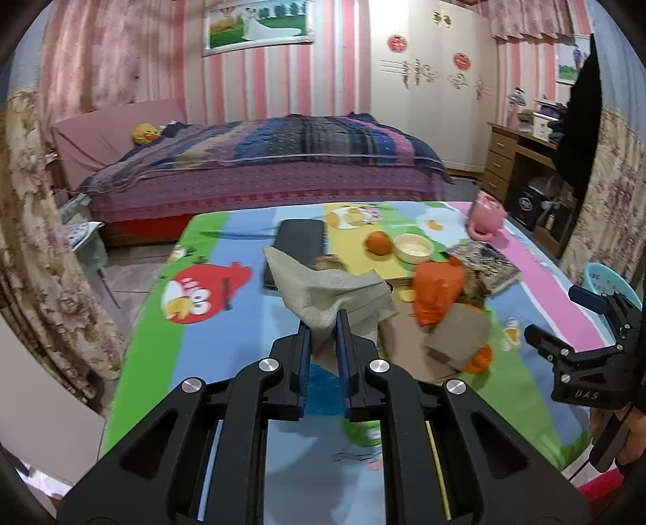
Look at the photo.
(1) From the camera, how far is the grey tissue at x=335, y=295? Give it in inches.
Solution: About 5 in.
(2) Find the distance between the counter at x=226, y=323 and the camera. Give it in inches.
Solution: Looks like 10 in.
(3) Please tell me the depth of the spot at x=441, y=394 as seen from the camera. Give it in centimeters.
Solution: Depth: 6 cm.
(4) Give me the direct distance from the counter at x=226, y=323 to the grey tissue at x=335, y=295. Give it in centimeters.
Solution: Close to 19 cm.
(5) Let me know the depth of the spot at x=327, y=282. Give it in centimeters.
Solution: The camera is 12 cm from the spot at x=327, y=282.
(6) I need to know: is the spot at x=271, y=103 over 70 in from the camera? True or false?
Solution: True.
